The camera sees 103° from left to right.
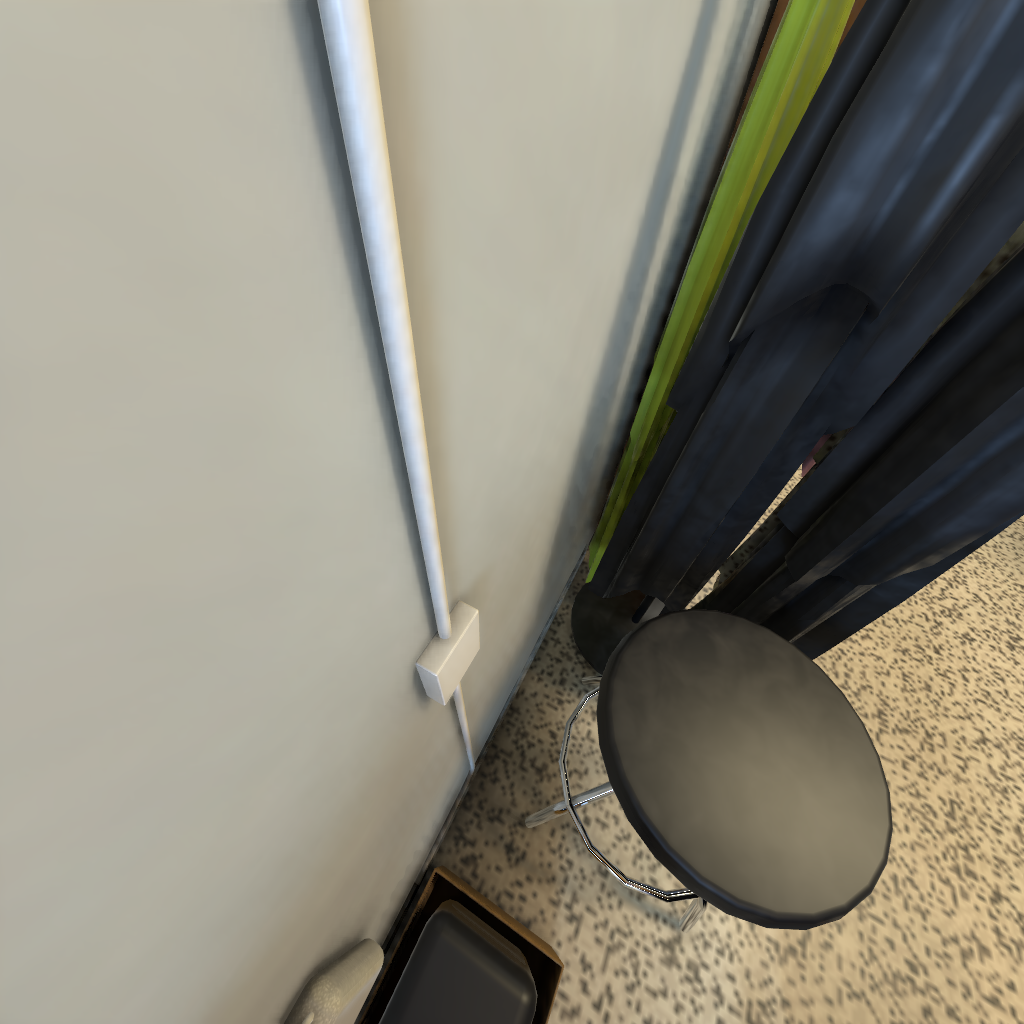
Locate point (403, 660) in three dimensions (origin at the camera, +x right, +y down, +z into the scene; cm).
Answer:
(-7.4, 10.1, 27.2)

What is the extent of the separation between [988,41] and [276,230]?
1.523 ft

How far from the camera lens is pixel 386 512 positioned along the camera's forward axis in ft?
0.59

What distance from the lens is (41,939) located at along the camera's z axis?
0.11 metres

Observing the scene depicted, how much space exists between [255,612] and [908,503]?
62.0 cm

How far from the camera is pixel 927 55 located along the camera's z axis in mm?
267

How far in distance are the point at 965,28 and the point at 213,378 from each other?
0.48 metres

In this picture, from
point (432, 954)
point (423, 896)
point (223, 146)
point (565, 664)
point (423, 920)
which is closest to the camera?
point (223, 146)

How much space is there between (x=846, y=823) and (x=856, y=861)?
0.04 m

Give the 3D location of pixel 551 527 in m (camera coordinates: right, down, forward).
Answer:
(0.059, 0.023, 0.595)

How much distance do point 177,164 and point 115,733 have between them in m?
0.14

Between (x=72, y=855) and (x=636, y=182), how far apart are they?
0.46 m

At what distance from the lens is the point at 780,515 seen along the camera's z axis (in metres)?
0.61

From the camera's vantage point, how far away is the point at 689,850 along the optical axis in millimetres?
453

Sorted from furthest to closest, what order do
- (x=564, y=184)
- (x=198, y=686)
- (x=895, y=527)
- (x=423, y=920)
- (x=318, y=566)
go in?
(x=423, y=920) > (x=895, y=527) > (x=564, y=184) > (x=318, y=566) > (x=198, y=686)

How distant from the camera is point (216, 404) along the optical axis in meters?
0.10

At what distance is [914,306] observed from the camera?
371 millimetres

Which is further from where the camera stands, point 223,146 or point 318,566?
point 318,566

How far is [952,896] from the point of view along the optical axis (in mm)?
873

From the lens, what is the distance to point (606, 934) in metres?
0.81

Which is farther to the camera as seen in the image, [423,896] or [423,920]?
[423,920]

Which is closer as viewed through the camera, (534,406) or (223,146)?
(223,146)

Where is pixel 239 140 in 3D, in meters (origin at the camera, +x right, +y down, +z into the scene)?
(-0.055, -0.075, 0.080)
